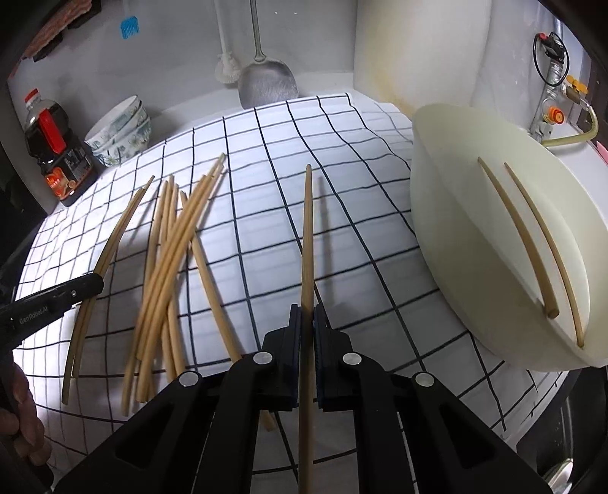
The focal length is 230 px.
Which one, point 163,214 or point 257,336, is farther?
point 163,214

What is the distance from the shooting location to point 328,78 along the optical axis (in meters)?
0.37

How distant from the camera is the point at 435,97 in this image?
9.18 inches

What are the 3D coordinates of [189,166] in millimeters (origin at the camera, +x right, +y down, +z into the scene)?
(-148, -119, 256)

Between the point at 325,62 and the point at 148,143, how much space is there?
37.0cm

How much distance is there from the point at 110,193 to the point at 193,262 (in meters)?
0.23

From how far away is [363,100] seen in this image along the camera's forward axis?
0.36 metres

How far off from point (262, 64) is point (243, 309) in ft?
1.18

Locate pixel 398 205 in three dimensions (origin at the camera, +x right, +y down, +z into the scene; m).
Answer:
(0.086, -0.050, 0.201)

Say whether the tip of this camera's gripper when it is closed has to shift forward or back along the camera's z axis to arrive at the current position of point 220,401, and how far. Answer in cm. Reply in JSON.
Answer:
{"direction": "back", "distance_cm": 7.4}

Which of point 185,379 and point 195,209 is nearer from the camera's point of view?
point 185,379

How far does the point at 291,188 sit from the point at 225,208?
0.07 m

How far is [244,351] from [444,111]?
0.944ft

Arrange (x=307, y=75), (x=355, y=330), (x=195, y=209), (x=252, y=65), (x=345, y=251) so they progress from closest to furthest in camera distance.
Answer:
(x=355, y=330) → (x=345, y=251) → (x=195, y=209) → (x=252, y=65) → (x=307, y=75)

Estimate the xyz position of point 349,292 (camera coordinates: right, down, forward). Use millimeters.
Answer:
(30, 23, 159)

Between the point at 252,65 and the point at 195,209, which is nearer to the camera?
the point at 195,209

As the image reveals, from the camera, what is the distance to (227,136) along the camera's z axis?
27.4 centimetres

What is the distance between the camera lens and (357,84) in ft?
1.24

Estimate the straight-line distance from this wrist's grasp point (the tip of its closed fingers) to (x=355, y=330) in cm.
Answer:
3.7

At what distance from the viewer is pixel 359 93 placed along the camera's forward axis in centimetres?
38.2

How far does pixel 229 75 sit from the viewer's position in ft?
0.99

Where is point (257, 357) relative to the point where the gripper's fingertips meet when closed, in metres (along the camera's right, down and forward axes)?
(-0.018, -0.002, -0.053)

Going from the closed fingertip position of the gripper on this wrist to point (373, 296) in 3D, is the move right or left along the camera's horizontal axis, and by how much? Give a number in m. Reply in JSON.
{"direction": "right", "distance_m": 0.046}

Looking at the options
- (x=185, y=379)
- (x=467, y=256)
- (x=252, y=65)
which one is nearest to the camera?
(x=185, y=379)

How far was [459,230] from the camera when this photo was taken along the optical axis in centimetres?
10.0

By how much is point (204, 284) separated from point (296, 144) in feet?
0.64

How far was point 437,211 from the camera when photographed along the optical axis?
0.386 ft
